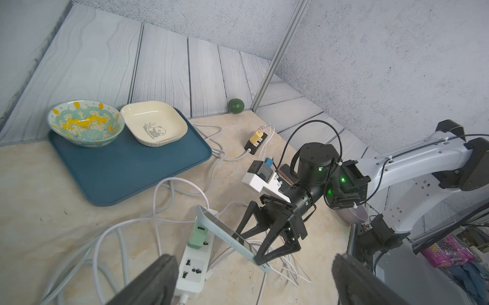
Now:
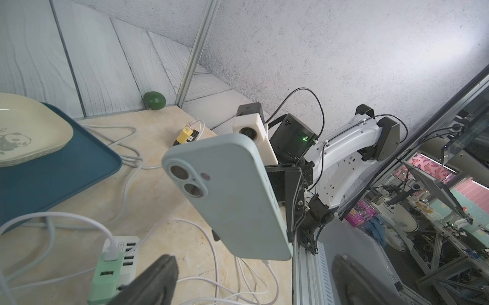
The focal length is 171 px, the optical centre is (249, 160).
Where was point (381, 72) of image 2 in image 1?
out of view
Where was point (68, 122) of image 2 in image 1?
[185, 120]
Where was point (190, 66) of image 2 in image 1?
[267, 76]
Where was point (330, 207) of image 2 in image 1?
[396, 231]
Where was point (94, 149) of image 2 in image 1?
[197, 141]
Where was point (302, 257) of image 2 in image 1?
hidden
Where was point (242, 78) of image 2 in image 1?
[314, 86]
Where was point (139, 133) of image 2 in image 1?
[223, 131]
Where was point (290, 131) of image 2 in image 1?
moved
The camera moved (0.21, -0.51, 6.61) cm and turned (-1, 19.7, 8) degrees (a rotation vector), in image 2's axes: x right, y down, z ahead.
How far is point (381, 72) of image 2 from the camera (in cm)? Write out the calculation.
In image 1: out of view, so can't triangulate
Estimated depth ≈ 67.4 cm
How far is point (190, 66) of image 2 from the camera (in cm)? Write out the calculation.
In image 1: (267, 76)
Lens distortion: small, but non-square pixels can throw off triangulation
Estimated depth ≈ 78.2 cm
